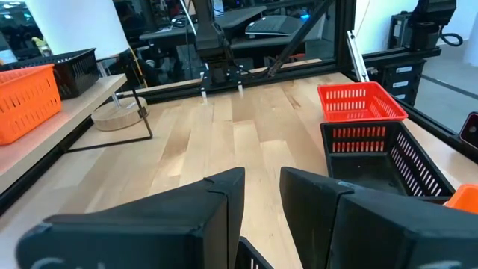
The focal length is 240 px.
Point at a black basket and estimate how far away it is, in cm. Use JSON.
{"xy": [379, 160], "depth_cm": 36.0}
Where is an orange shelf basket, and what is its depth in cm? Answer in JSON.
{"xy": [30, 103], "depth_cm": 27.4}
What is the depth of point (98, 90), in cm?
38.4
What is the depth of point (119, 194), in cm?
38.7
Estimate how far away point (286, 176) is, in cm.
9.8
